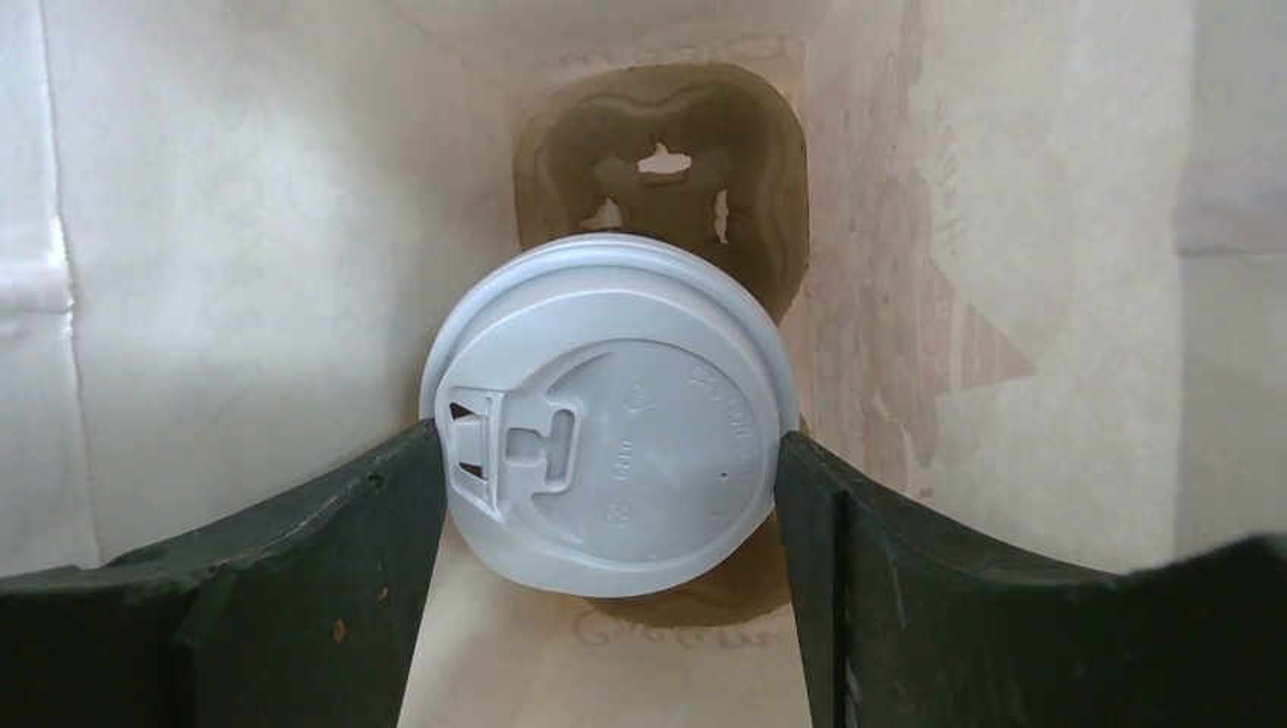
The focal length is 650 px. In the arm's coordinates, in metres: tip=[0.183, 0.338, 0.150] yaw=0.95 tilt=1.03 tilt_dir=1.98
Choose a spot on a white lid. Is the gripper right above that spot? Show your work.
White lid: pixel (609, 387)
Going straight down, the gripper lands at: (611, 438)
Error right in the image ≈ -0.008 m
Error up in the image ≈ 0.014 m
Image right, in the arm's axes = (cos(yaw), sin(yaw)) = (cos(0.95), sin(0.95)) = (0.582, 0.813)
Image up, in the arm's axes = (-sin(yaw), cos(yaw)) = (-0.813, 0.582)
Move = error right × image right + error up × image up = -0.008 × (0.582, 0.813) + 0.014 × (-0.813, 0.582) = (-0.016, 0.002) m
Target = tip + move = (0.183, 0.338) + (-0.016, 0.002) = (0.167, 0.340) m
Length of the move = √((-0.016)² + 0.002²) = 0.016 m
Lined up (within 0.02 m)? 0.016 < 0.02, so yes
